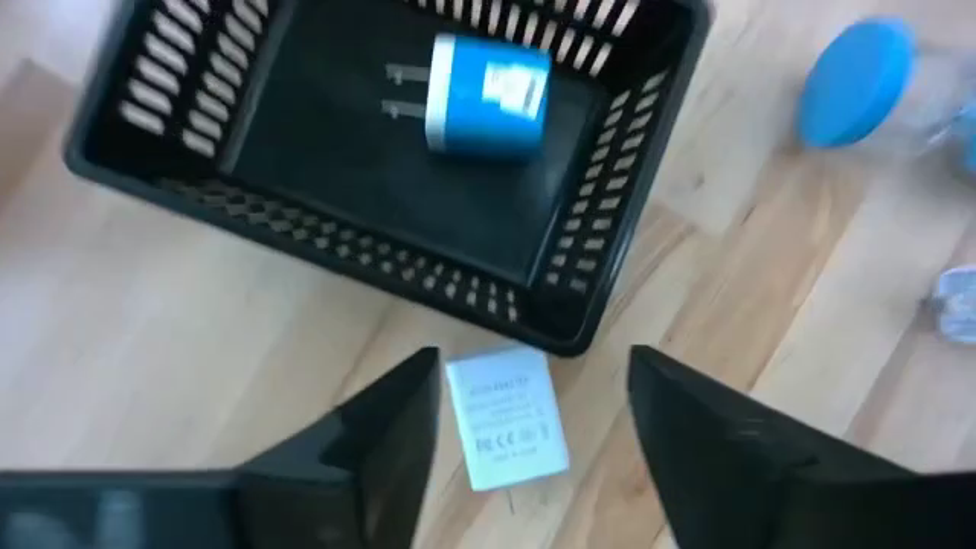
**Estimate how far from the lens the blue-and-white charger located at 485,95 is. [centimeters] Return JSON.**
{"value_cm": 16}

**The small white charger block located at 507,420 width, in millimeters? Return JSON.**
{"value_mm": 36}

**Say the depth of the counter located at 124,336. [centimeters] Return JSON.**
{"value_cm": 19}

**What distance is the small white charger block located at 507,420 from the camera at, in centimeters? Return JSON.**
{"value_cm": 17}

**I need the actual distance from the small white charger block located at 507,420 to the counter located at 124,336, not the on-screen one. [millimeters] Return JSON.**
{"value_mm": 149}

